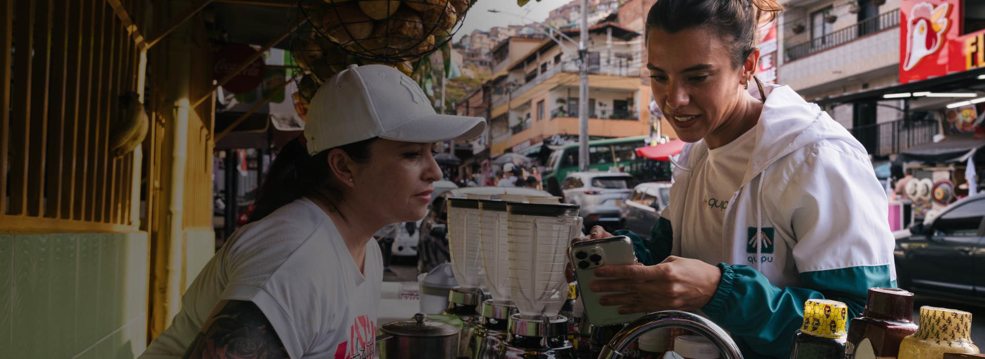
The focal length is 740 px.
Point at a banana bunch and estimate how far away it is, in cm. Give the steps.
Position in the image: (129, 126)
Edges: (120, 156), (138, 95)
Size in the image = √((138 − 120)² + (156 − 95)²) = 64 px
Physical size ≈ 18.5 cm
Distance = focal length × physical size ÷ size in the image = 740 × 18.5 ÷ 64 = 213.9 cm
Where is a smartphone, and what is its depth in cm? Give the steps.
Position in the image: (587, 276)
Edges: (600, 238), (603, 324)
Size in the image = √((603 − 600)² + (324 − 238)²) = 86 px
Physical size ≈ 12.3 cm
Distance = focal length × physical size ÷ size in the image = 740 × 12.3 ÷ 86 = 105.8 cm
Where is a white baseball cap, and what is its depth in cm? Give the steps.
Position in the image: (379, 110)
Edges: (310, 106), (484, 120)
Size in the image = √((484 − 310)² + (120 − 106)²) = 175 px
Physical size ≈ 29.1 cm
Distance = focal length × physical size ÷ size in the image = 740 × 29.1 ÷ 175 = 123.1 cm
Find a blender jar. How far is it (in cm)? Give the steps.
Position in the image: (540, 255)
Edges: (535, 318), (543, 204)
Size in the image = √((543 − 535)² + (318 − 204)²) = 114 px
Physical size ≈ 19.1 cm
Distance = focal length × physical size ÷ size in the image = 740 × 19.1 ÷ 114 = 124.0 cm
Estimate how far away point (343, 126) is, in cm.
121.4
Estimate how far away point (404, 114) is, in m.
1.24
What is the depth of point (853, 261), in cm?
111.2
